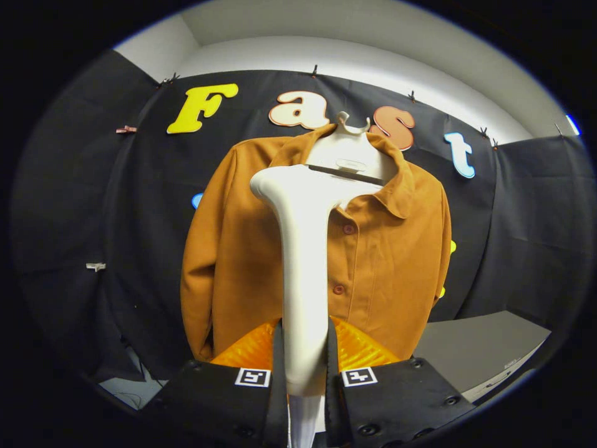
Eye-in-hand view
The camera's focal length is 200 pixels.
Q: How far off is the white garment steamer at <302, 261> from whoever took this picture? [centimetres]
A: Close to 12cm.
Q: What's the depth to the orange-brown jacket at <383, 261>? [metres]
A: Its depth is about 0.28m.
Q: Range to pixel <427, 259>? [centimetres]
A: Approximately 27cm.
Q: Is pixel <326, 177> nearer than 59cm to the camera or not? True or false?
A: true
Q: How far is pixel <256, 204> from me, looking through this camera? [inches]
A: Approximately 11in.
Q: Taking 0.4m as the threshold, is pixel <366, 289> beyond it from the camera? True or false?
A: false
